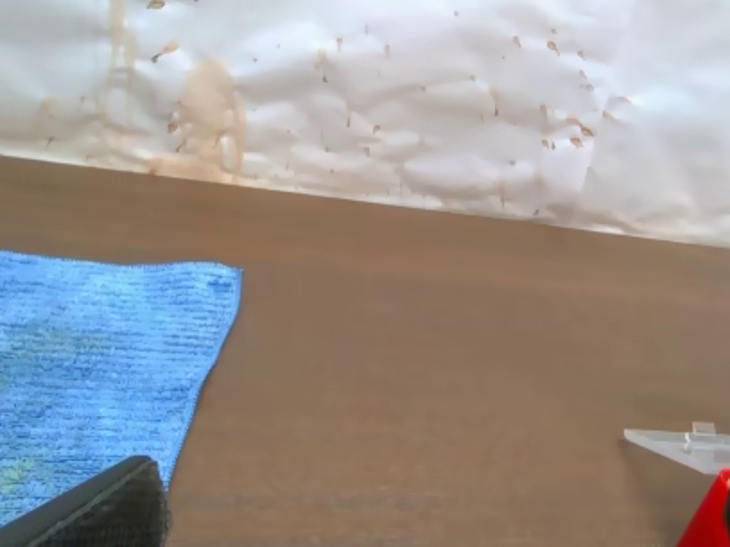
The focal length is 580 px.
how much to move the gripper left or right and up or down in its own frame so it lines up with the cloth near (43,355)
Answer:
left 239 mm and down 117 mm
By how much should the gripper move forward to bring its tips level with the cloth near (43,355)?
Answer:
around 194 mm
